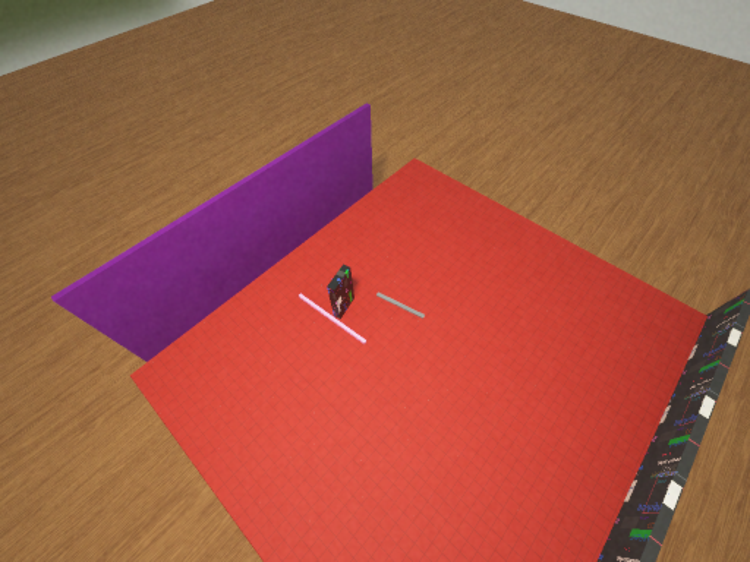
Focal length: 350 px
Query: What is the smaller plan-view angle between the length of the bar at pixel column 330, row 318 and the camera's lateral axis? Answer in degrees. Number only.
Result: 38
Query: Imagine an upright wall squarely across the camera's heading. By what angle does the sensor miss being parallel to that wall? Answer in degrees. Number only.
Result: 56
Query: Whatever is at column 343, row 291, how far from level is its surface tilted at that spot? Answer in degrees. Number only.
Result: 90
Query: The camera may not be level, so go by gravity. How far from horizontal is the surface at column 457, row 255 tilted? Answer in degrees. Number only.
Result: 0
